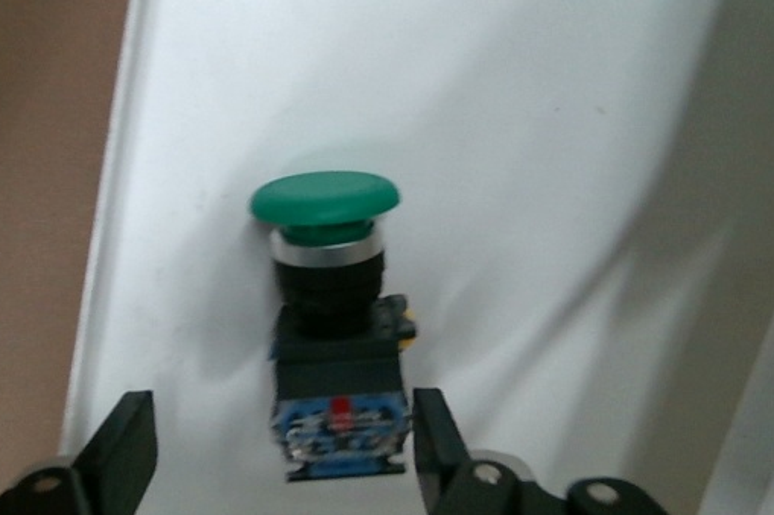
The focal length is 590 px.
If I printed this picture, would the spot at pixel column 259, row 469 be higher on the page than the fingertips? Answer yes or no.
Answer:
no
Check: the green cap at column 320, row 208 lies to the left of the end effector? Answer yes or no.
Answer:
no
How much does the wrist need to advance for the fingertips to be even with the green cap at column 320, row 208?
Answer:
0.011 m
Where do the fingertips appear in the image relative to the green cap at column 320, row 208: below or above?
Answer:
below
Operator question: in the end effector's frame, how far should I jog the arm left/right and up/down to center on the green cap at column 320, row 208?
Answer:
right: 0.011 m; up: 0.055 m
